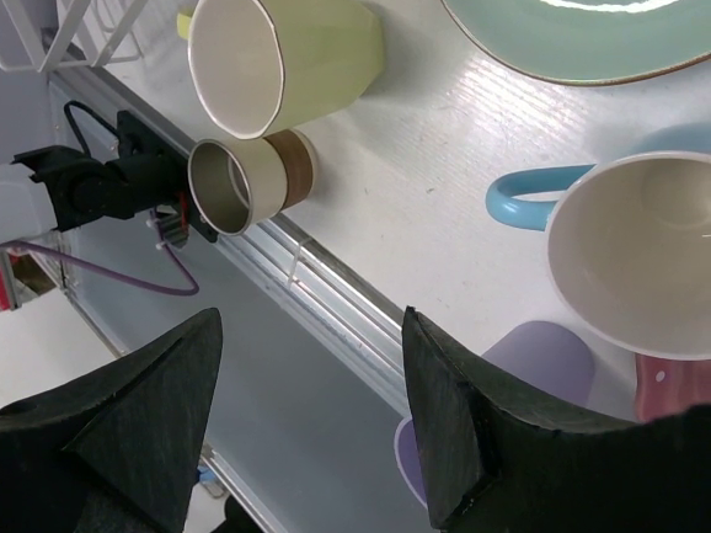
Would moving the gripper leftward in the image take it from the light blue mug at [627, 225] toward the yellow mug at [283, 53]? yes
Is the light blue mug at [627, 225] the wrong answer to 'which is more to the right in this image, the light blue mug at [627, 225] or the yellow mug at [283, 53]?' no
